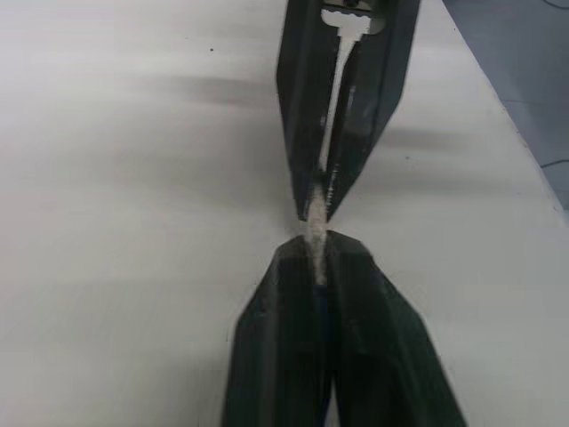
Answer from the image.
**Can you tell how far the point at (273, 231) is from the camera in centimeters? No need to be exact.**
12 centimeters.

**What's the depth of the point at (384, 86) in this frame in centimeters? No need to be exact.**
9 centimeters.

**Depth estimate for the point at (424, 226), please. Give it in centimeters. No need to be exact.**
12 centimeters.

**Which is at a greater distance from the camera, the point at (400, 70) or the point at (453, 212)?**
The point at (453, 212).

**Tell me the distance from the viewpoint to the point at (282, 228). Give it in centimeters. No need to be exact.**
12 centimeters.

